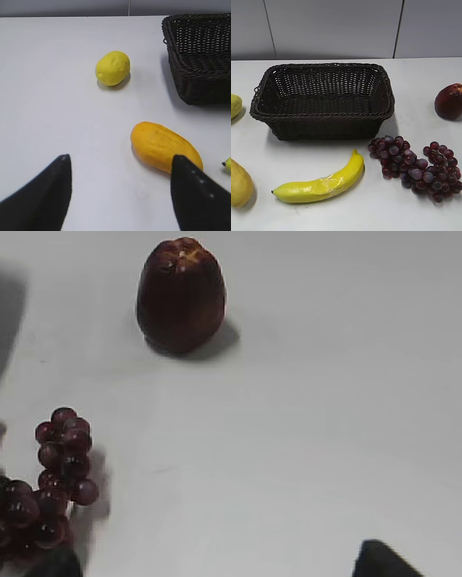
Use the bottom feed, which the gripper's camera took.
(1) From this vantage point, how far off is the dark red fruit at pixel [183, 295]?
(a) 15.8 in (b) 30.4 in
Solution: a
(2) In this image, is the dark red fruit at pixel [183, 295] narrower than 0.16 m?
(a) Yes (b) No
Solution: a
